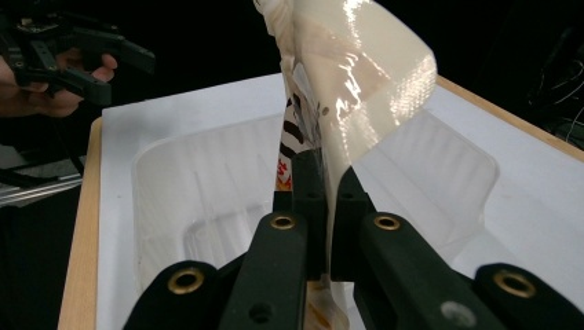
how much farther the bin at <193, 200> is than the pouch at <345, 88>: 17.7 cm
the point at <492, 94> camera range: 130.0 cm
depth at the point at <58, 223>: 33.3 cm
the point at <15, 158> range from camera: 129.0 cm
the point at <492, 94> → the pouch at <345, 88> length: 152.2 cm
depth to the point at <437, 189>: 23.8 cm
